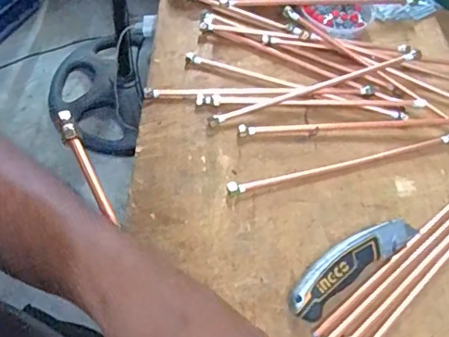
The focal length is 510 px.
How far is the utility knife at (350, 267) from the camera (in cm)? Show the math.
Opposite edges: (291, 312), (398, 219)
True size across the line of sight ~ 15.3 cm
Size in the image = sqrt((398 - 291)**2 + (312 - 219)**2) = 142 px
Depth = focal length * true size / size in the image = 510 * 15.3 / 142 = 55.0 cm
